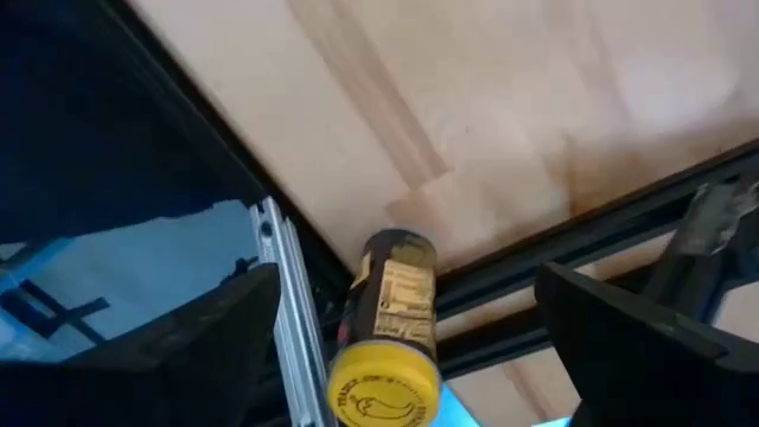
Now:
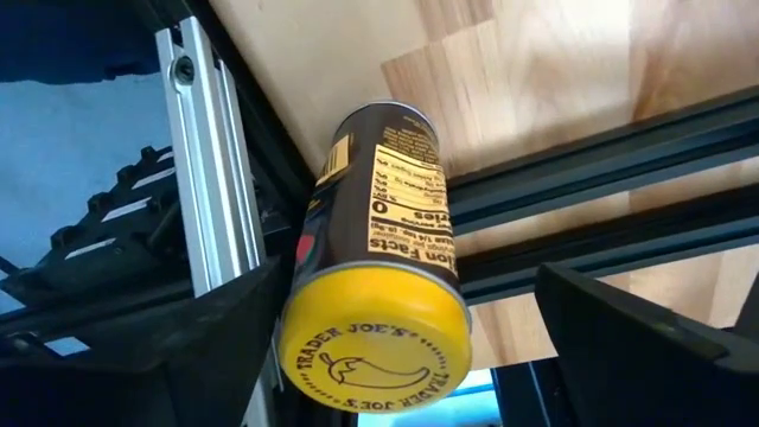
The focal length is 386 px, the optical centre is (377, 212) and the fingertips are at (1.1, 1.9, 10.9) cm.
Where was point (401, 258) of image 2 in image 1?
[393, 337]
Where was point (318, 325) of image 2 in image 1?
[347, 377]
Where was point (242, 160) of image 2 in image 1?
[304, 278]
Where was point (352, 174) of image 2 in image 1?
[370, 282]
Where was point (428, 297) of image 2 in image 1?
[405, 358]
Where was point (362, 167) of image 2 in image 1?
[376, 278]
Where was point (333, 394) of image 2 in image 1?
[361, 423]
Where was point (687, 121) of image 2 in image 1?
[609, 214]
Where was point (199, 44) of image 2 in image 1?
[274, 212]
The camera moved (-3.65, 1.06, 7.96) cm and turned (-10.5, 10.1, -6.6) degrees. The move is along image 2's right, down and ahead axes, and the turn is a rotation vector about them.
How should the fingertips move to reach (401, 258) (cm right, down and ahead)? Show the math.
In image 1: (393, 337)
Lens distortion: small
Corrected for the turn = (393, 337) rotated by (10.5, -10.1, 6.6) degrees = (315, 260)
Shift in x = 315 - 401 = -86 px
Pixels from centre = 315 - 377 = -62 px
Depth = (focal length · move right - pixels from centre · move ahead) / shift = (386 · (-3.65) - (-62) · 7.96) / (-86) = (-1408.9 - (-493.52)) / (-86) = -915.38 / (-86) = 10.6 cm
Right of the camera = (x - centre x) · depth / focal length = (401 - 377) · 10.6 / 386 = 0.7 cm
Down from the camera = (y - centre y) · depth / focal length = (258 - 212) · 10.6 / 386 = 1.3 cm
From the fingertips = (right, down, depth) - fingertips = (0.7, 1.3, 10.6) - (1.1, 1.9, 10.9) = (-0.4, -0.6, -0.3) cm
If I closed now, would that point be between the fingertips? yes
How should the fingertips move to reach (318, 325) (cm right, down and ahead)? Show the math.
In image 1: (347, 377)
Lens distortion: small
Corrected for the turn = (347, 377) rotated by (10.5, -10.1, 6.6) degrees = (266, 294)
Shift in x = 266 - 318 = -52 px
Pixels from centre = 266 - 377 = -111 px
Depth = (focal length · move right - pixels from centre · move ahead) / shift = (386 · (-3.65) - (-111) · 7.96) / (-52) = (-1408.9 - (-883.56)) / (-52) = -525.34 / (-52) = 10.1 cm
Right of the camera = (x - centre x) · depth / focal length = (318 - 377) · 10.1 / 386 = -1.5 cm
Down from the camera = (y - centre y) · depth / focal length = (325 - 212) · 10.1 / 386 = 3.0 cm
From the fingertips = (right, down, depth) - fingertips = (-1.5, 3.0, 10.1) - (1.1, 1.9, 10.9) = (-2.6, 1.1, -0.8) cm
If I closed now, would that point be between the fingertips? maybe
